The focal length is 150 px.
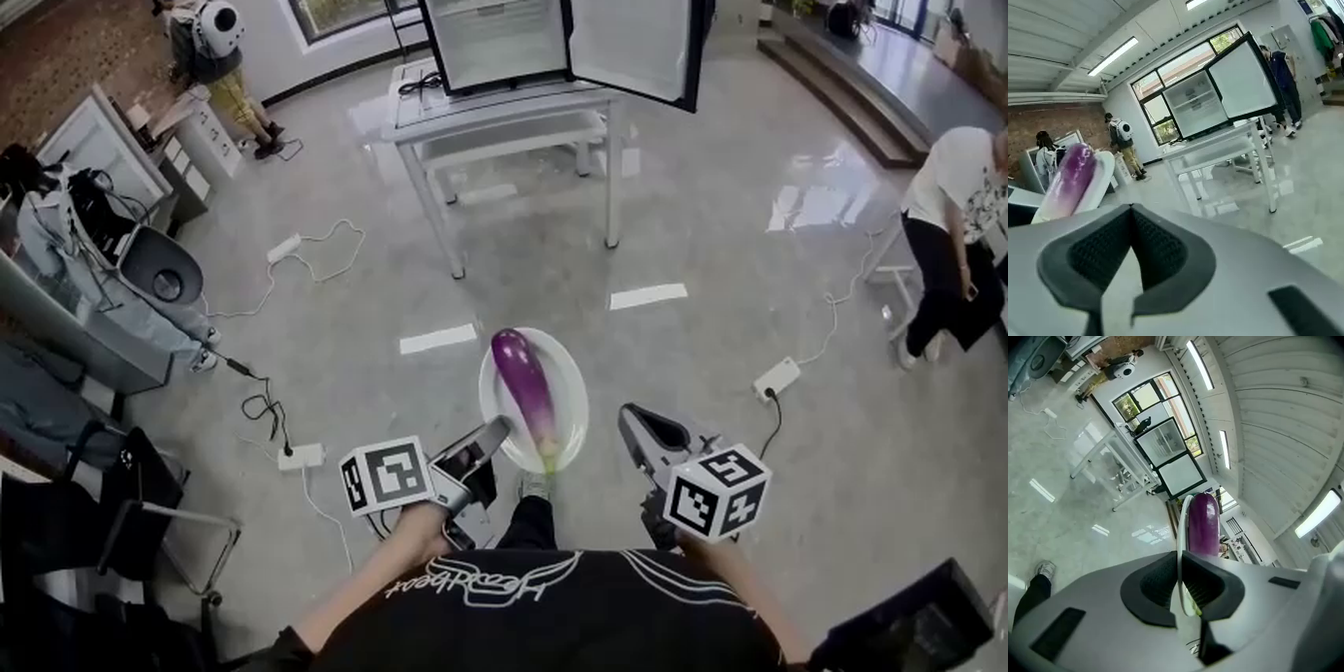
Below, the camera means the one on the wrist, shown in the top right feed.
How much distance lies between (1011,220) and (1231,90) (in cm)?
116.8

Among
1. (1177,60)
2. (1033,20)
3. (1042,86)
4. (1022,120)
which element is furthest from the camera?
(1177,60)

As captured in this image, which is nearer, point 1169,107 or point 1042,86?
point 1169,107

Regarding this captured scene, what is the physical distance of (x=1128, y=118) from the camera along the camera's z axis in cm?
407.2

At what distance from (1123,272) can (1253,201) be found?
129.6 cm

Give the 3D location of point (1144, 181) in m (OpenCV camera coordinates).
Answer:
(-0.698, 0.331, 3.315)

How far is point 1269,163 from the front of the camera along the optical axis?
1880 millimetres

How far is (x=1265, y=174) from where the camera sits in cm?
111.8

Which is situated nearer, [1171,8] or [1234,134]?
[1234,134]

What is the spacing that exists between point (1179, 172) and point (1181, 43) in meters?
3.647

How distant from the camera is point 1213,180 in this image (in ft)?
7.234

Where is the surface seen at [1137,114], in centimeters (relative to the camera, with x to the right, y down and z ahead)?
(-108.8, -157.5, 400.4)

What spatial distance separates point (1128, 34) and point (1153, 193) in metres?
3.140

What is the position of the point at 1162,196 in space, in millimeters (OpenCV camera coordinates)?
(-214, 460, 2393)

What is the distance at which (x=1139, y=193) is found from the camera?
2.769 metres

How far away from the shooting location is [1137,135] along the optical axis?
4.244 metres

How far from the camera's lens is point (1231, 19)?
266.8cm

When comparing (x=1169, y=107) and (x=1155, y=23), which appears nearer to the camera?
(x=1169, y=107)

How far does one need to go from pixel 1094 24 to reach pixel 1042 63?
3.695 ft

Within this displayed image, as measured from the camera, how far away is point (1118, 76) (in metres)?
3.543

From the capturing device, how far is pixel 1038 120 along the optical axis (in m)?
2.004

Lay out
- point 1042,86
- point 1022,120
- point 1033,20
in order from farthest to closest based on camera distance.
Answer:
point 1042,86, point 1022,120, point 1033,20

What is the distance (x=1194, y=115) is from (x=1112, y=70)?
3.284 metres
